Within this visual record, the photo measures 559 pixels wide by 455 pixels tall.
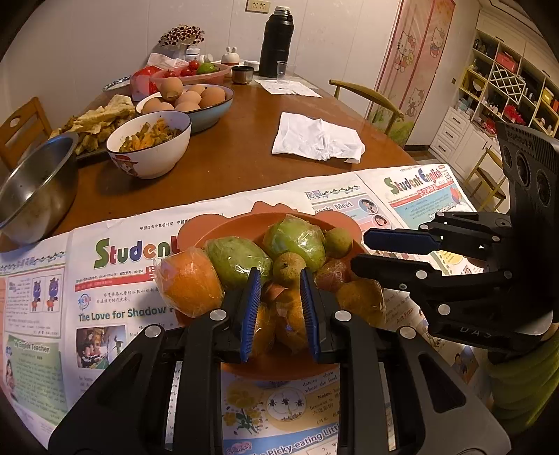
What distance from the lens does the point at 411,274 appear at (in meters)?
0.105

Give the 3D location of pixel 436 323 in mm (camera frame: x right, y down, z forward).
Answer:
(77, 48, 76)

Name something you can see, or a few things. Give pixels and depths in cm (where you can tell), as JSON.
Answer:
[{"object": "table", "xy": [238, 154], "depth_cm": 28.8}, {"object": "small brown fruit", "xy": [288, 270], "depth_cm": 13.4}, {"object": "wrapped orange", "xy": [190, 282], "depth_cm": 10.4}, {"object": "steel bowl", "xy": [35, 189]}, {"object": "orange plate", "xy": [224, 228], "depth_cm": 17.1}, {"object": "black flask", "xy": [276, 42], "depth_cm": 54.8}]

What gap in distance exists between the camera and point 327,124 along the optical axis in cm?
40.4

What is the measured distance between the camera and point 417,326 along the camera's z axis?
6.11 inches

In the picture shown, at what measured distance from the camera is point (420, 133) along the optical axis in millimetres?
2022

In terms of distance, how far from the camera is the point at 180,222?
0.191 m

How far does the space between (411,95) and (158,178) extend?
219.8cm

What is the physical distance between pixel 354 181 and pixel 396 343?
9.90 inches

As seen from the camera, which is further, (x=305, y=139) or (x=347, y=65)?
(x=347, y=65)

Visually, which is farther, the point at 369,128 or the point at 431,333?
the point at 369,128

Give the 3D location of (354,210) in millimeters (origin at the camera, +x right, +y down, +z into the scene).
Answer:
(90, -16, 246)

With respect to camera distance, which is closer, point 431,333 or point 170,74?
point 431,333

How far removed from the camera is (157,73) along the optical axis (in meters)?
0.384

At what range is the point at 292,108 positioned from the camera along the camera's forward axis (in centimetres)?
44.5

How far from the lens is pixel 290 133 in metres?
0.344

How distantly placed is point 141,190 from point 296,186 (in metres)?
0.190

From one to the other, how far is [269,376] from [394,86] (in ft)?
6.585
